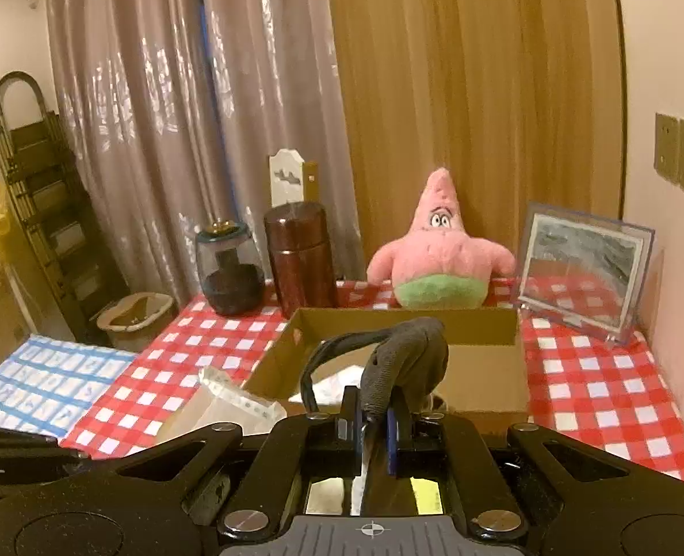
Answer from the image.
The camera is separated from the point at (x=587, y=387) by 48 cm.
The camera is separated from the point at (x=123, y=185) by 199 cm.
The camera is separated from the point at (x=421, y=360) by 13 cm.
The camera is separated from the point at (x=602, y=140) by 62 cm.
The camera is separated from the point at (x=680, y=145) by 40 cm.
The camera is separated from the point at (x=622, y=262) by 52 cm.
